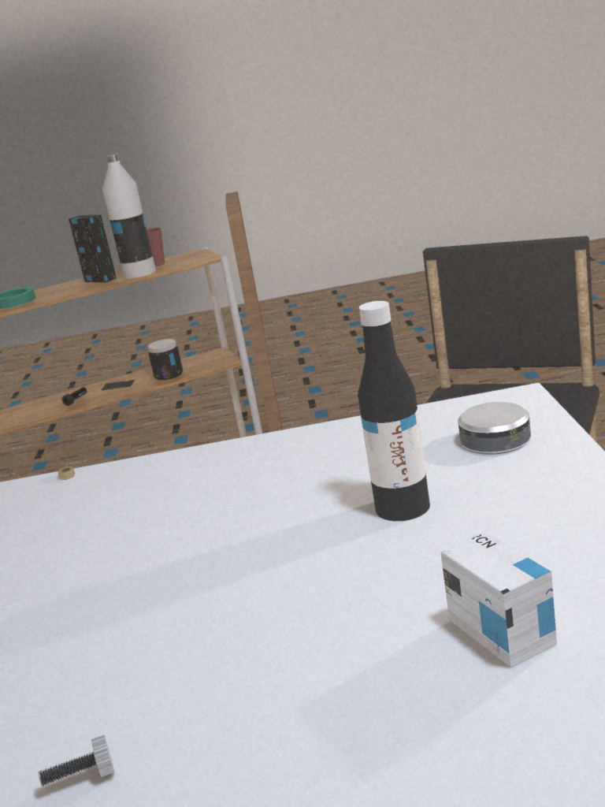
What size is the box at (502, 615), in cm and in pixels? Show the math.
Real size ~ 10.7 cm
Edges: (492, 537), (509, 665)
Apparent size = sqrt((509 - 492)**2 + (665 - 537)**2) = 129 px
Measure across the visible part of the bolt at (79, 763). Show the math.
Real size ~ 5.5 cm
Edges: (39, 777), (110, 753)
Apparent size = sqrt((110 - 39)**2 + (777 - 753)**2) = 75 px
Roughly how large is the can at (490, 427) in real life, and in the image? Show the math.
Real size ~ 8.2 cm
Edges: (459, 431), (529, 424)
Apparent size = sqrt((529 - 459)**2 + (431 - 424)**2) = 70 px
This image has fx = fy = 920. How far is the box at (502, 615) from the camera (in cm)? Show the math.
Distance = focal length * real size / apparent size = 920 * 10.7 / 129 = 76.3 cm
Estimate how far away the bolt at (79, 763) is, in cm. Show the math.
Distance = focal length * real size / apparent size = 920 * 5.5 / 75 = 67.5 cm
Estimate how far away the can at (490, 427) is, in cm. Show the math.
Distance = focal length * real size / apparent size = 920 * 8.2 / 70 = 107.8 cm
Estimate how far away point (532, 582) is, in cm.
72.3
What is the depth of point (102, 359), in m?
5.015
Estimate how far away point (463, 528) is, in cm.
95.0
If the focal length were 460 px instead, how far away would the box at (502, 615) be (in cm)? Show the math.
Distance = focal length * real size / apparent size = 460 * 10.7 / 129 = 38.2 cm
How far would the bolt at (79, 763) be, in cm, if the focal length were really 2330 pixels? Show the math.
Distance = focal length * real size / apparent size = 2330 * 5.5 / 75 = 170.9 cm
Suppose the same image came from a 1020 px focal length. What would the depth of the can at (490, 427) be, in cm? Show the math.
Distance = focal length * real size / apparent size = 1020 * 8.2 / 70 = 119.5 cm
